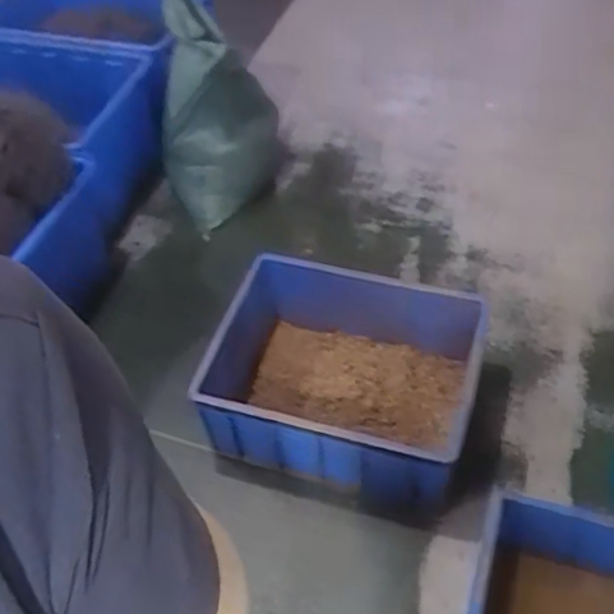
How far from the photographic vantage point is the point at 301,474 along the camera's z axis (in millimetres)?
1529

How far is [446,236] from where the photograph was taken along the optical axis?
1.935m

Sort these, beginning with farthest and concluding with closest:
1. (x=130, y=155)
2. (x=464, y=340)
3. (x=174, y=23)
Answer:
(x=130, y=155)
(x=174, y=23)
(x=464, y=340)

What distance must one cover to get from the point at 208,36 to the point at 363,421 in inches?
37.38

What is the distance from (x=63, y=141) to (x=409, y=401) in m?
0.934

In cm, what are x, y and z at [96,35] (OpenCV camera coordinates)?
(-54.7, -70.6, 189.7)

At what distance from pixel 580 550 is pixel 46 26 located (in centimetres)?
178.1

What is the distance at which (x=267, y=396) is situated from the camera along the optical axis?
163.7cm

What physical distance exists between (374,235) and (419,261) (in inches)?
5.33

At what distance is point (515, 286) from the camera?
1.883 meters

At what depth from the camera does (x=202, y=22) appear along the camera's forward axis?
172.7 cm

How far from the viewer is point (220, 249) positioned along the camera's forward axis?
198.8 centimetres

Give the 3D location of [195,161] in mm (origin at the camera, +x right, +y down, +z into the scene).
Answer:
(-293, -383, 1917)

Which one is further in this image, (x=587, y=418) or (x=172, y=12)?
(x=172, y=12)

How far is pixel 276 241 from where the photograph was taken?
1940mm

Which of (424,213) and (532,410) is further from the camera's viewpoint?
(424,213)

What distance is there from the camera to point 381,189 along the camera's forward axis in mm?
2156

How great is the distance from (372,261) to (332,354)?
0.321 m

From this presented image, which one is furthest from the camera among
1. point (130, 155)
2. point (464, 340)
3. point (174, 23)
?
point (130, 155)

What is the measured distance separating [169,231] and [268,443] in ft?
2.461

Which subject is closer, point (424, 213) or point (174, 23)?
point (174, 23)

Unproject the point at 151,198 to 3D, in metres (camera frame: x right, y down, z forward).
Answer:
(-0.431, -0.300, 2.011)

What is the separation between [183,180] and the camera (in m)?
1.961
